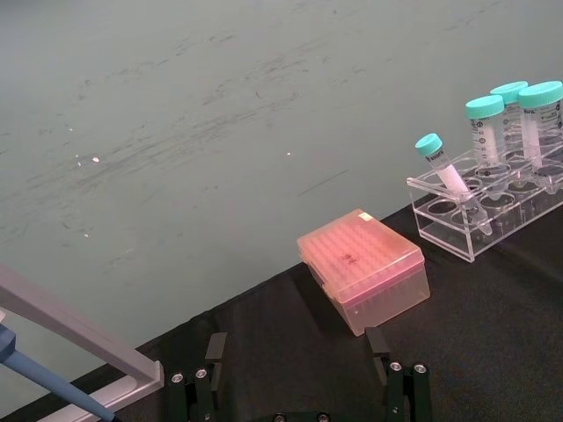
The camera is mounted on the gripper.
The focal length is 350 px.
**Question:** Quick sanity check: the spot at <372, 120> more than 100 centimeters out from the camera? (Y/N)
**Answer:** N.

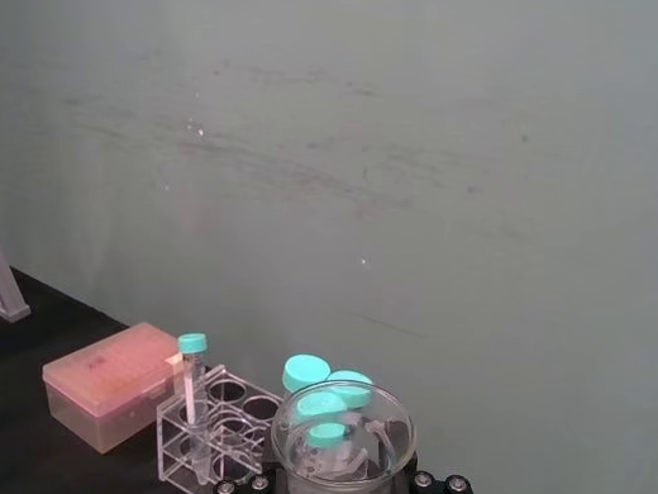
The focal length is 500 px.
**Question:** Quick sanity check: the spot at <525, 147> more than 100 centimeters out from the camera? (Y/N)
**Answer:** N.

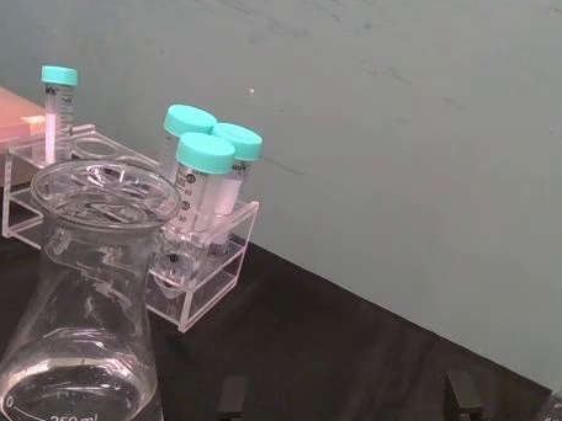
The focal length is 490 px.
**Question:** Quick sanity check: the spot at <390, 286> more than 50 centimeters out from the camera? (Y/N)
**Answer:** Y.

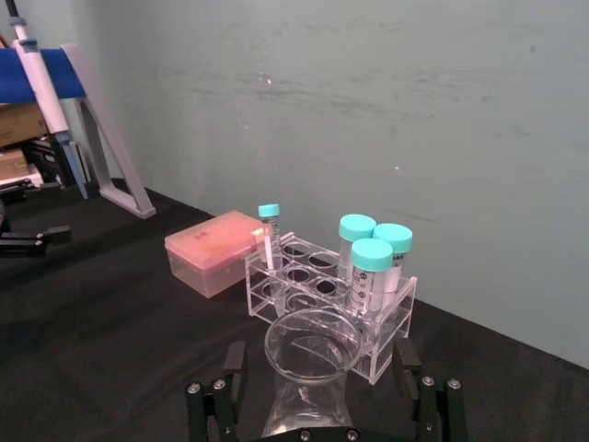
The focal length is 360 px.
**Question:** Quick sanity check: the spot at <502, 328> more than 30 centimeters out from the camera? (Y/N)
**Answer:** Y.

